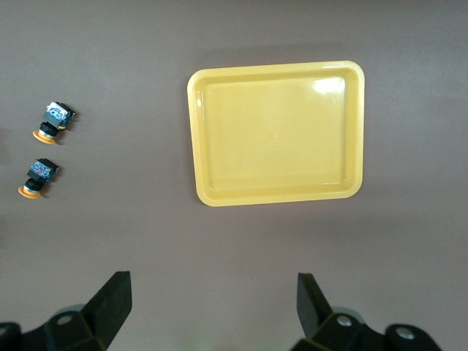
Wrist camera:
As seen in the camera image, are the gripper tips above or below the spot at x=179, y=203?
below
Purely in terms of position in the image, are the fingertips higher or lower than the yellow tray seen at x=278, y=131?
lower
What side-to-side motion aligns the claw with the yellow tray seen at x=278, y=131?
3.9 inches right
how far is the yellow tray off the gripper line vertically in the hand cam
4.1 inches up
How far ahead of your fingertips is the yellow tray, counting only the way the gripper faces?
16.5 inches
